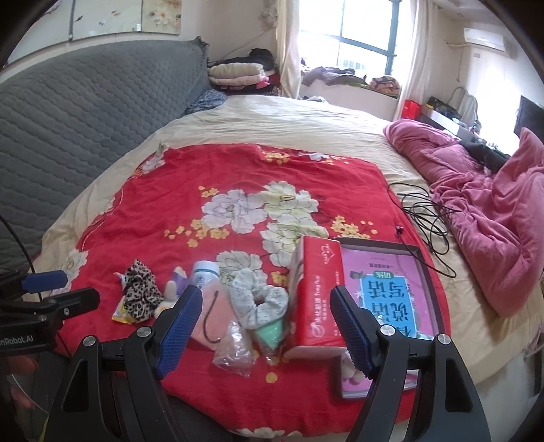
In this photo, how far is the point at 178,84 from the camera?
3.469ft

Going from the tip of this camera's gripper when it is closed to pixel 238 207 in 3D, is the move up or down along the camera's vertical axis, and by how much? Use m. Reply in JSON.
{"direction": "up", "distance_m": 0.100}

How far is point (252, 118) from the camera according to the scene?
103.4 centimetres

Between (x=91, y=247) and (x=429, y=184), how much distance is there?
1.21 meters

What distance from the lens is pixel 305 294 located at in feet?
0.88

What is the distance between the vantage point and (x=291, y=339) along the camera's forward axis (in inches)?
9.67

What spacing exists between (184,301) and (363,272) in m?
0.38

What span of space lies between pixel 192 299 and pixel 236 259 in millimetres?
294

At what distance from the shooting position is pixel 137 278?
0.973 ft

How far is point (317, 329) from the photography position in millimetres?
236

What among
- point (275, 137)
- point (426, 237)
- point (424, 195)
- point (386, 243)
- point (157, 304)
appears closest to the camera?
point (157, 304)

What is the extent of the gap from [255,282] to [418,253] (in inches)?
14.82

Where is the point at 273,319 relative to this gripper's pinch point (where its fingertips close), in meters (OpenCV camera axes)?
(0.007, 0.082, 0.141)

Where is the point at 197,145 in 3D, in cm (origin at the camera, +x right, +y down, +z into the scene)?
(-25.9, -32.4, 70.1)

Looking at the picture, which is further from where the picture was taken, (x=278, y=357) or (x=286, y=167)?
(x=286, y=167)

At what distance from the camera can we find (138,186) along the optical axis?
560 millimetres

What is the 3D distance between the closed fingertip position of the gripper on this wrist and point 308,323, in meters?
0.14

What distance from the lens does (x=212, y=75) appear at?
147.2 centimetres

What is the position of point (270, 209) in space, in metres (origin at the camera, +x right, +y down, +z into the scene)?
(0.007, -0.058, 0.514)

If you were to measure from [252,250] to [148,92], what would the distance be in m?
1.08

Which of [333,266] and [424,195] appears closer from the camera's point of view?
[333,266]

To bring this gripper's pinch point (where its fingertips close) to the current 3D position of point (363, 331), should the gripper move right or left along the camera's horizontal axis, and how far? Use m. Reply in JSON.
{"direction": "right", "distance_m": 0.040}

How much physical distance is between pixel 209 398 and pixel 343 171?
69.6cm

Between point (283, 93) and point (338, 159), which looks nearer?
point (338, 159)

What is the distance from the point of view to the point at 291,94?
6.599 feet

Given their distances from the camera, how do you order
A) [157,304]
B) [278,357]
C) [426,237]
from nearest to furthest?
[278,357]
[157,304]
[426,237]

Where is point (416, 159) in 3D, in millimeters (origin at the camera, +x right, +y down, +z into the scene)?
(695, -344, 759)
